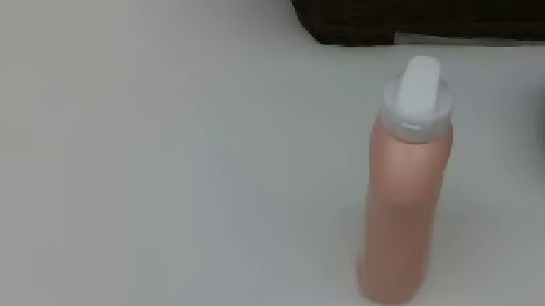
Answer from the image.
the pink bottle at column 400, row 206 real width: 29 millimeters
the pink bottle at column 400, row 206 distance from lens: 367 millimeters
